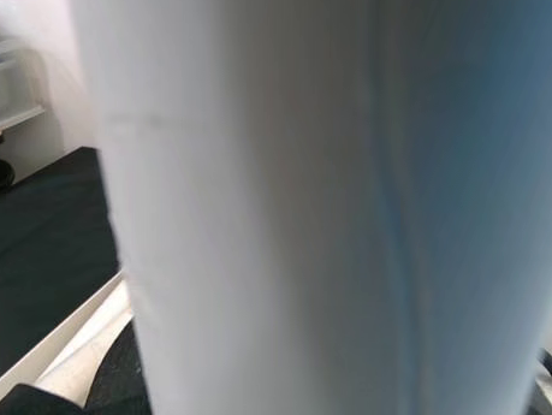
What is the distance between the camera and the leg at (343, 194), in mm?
About 54 millimeters.
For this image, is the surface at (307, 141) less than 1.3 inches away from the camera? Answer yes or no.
no
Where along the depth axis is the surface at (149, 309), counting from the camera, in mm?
Depth: 70 millimeters.
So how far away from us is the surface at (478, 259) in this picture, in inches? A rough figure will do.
Maybe 2 inches.
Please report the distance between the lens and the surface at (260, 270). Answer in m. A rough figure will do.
It's 0.06 meters away.
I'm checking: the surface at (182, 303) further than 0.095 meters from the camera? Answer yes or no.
no
